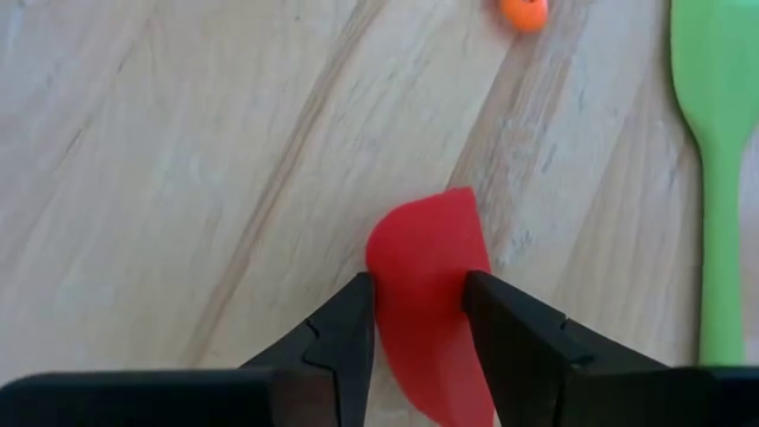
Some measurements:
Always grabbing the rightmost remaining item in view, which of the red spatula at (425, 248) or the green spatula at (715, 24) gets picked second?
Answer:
the red spatula
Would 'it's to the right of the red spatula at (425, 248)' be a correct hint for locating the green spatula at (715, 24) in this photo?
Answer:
yes
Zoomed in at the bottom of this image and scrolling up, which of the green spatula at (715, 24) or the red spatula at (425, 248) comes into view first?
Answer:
the red spatula
